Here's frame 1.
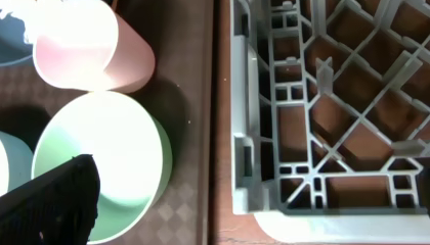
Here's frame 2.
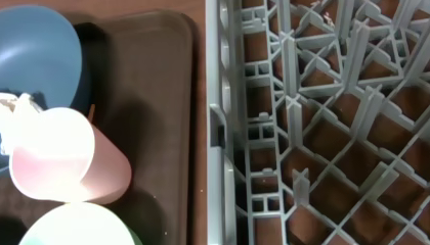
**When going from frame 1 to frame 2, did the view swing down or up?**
up

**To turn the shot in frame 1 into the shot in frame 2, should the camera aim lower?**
no

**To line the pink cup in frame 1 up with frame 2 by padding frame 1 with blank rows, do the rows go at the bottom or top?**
top

